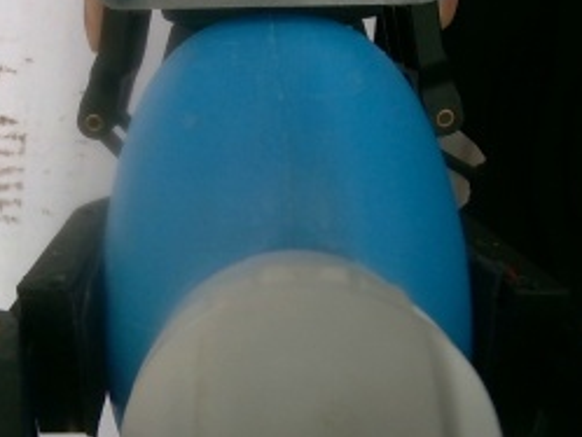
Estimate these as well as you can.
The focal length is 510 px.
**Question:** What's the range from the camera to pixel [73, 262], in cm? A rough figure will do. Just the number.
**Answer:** 7

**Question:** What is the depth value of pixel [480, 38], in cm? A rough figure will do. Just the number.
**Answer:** 43

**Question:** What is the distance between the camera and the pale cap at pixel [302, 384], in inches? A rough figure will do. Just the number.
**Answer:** 2

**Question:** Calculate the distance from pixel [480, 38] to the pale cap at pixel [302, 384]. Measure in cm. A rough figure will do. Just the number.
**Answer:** 44

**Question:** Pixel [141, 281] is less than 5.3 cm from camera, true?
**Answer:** no

